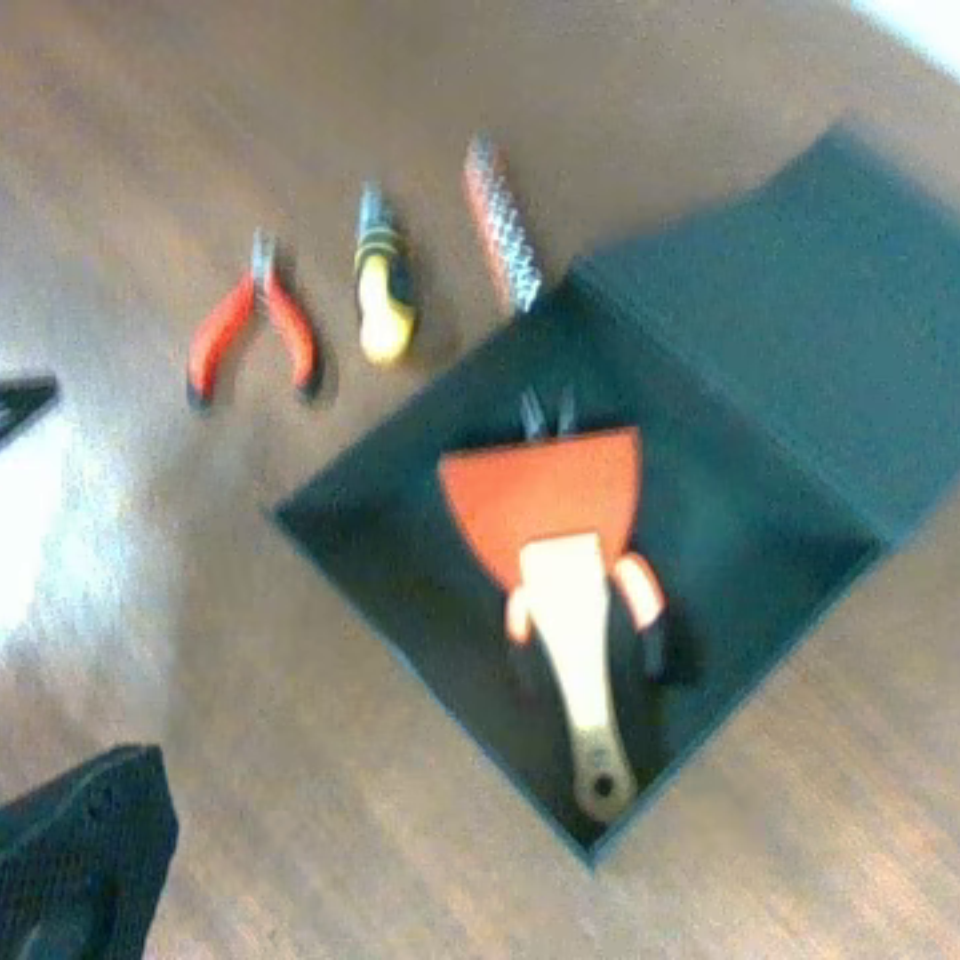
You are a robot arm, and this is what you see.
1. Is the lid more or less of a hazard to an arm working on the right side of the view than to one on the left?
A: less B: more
B: more
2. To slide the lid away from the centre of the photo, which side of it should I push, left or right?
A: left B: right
A: left
